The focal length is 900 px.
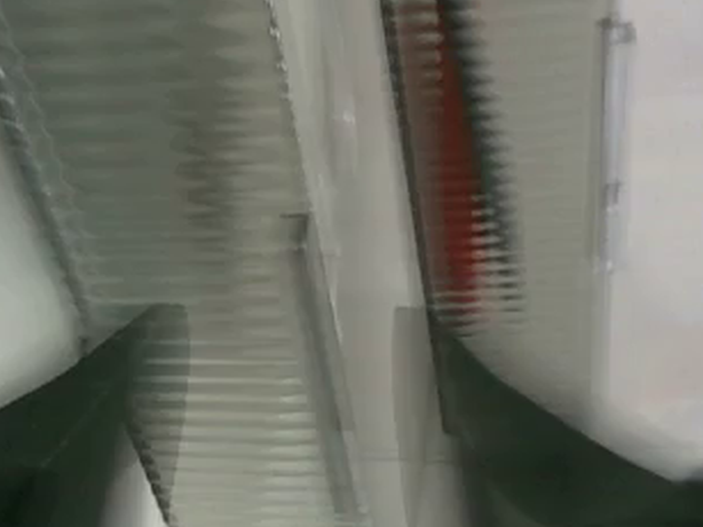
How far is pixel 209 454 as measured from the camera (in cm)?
20.5

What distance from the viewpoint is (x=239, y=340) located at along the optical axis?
18.6 cm

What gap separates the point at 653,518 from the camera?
78 mm

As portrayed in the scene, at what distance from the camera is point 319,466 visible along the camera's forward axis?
204mm

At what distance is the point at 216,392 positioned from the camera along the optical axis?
7.65 inches

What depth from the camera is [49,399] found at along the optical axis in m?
0.130

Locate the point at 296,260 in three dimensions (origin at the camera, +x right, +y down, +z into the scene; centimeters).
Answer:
(-1.1, -0.1, 17.6)

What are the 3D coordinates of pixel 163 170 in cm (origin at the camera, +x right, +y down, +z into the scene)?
(-3.5, -1.8, 16.7)

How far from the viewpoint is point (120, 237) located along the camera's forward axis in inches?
6.91

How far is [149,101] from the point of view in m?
0.160

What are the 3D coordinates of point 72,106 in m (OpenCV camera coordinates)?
(-0.051, -0.029, 0.162)

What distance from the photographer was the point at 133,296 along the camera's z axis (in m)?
0.183
